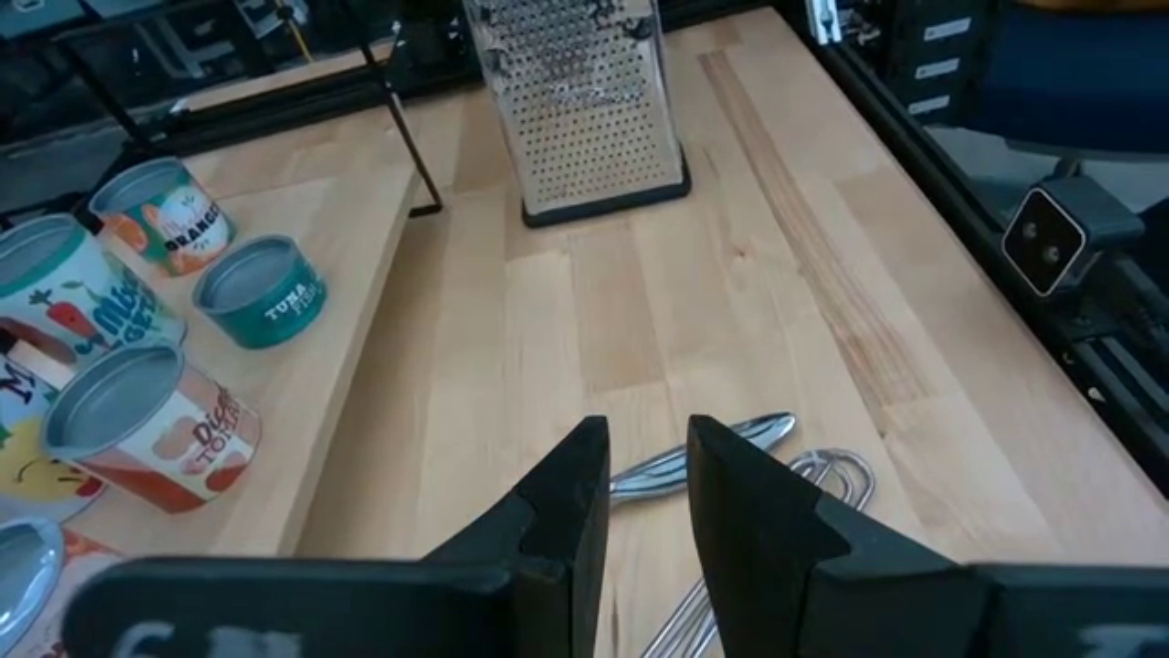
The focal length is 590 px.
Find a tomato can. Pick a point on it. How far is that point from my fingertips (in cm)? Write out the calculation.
Where the fingertips would meet: pixel (645, 439), depth ≈ 11.0 cm
Tomato can: pixel (148, 426), depth ≈ 25.2 cm
Ahead = object depth - fingertip depth = 25.2 - 11.0 = 14.2 cm
Right of the fingertips ≈ -20.0 cm
Down from the fingertips ≈ 2.0 cm
Distance = √(ahead² + right² + down²) = √(14.2² + (-20.0)² + 2.0²) = 24.6 cm
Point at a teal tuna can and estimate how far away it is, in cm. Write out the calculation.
Pixel: (262, 291)
Edges: (220, 325), (305, 260)
Apparent span = √((305 - 220)² + (325 - 260)²) = 107 px
True span ≈ 5.9 cm
Distance = focal length · true span / apparent span = 590 · 5.9 / 107 = 32.5 cm
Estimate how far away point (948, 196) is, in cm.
36.9
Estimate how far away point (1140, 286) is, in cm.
25.7
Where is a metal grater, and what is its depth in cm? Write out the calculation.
Pixel: (570, 52)
Edges: (499, 113), (663, 83)
Apparent span = √((663 - 499)² + (113 - 83)²) = 167 px
True span ≈ 10.7 cm
Distance = focal length · true span / apparent span = 590 · 10.7 / 167 = 37.8 cm
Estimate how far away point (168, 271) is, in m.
0.411
